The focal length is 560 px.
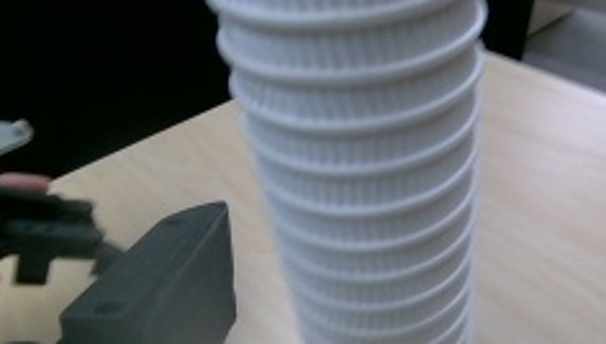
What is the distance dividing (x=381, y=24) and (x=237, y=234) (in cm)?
32.4

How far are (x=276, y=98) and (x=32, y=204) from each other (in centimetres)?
22.1

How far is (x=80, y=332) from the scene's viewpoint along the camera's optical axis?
0.07 meters

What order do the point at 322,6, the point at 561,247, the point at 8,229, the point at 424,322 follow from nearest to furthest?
the point at 322,6 → the point at 424,322 → the point at 8,229 → the point at 561,247

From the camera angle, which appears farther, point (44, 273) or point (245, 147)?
point (245, 147)

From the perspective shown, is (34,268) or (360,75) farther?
(34,268)

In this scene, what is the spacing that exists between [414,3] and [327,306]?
111 millimetres

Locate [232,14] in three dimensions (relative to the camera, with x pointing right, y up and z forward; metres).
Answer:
(-0.018, 0.042, 0.154)

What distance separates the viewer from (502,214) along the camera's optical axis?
410mm

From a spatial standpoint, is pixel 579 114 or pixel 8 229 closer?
pixel 8 229

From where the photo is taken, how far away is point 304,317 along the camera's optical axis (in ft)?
0.72

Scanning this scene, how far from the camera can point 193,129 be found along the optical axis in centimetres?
58.7

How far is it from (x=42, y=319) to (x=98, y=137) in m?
0.85

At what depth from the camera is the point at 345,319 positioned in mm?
200

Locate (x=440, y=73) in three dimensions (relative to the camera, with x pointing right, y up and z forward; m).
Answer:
(0.038, 0.028, 0.153)

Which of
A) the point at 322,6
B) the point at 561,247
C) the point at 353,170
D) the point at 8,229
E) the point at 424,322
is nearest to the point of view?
the point at 322,6

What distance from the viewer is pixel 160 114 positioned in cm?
124.9

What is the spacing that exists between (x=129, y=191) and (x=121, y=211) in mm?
29

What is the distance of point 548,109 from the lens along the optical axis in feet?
1.68

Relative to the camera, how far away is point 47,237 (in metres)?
0.32

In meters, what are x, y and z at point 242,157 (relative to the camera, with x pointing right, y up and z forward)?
(-0.054, 0.013, 0.532)

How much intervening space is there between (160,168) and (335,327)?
0.37 m

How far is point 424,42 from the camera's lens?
0.481ft
